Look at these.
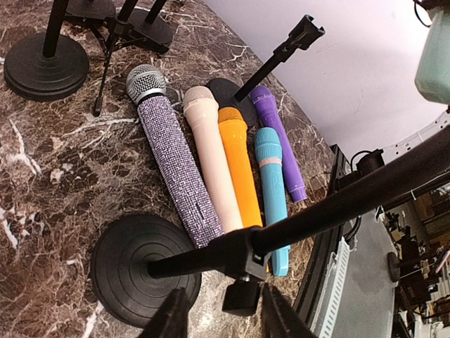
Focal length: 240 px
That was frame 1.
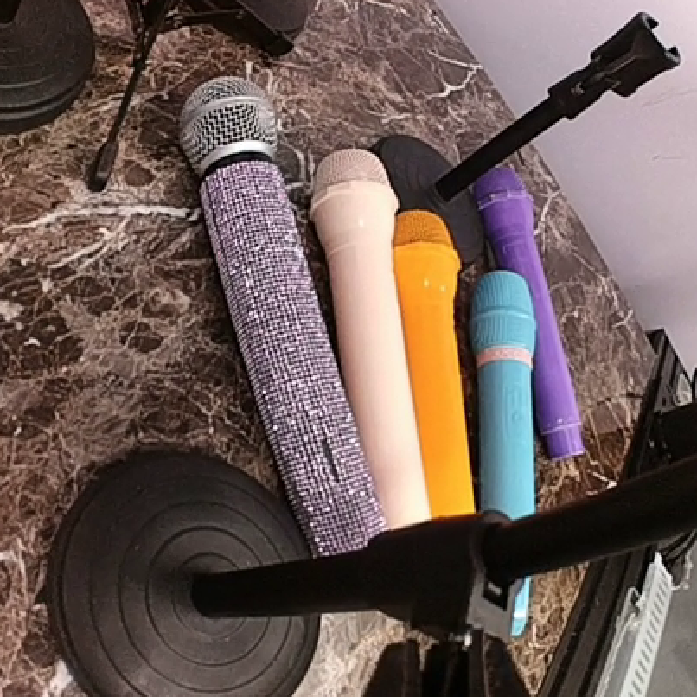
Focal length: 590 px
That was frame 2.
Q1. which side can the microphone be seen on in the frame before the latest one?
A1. left

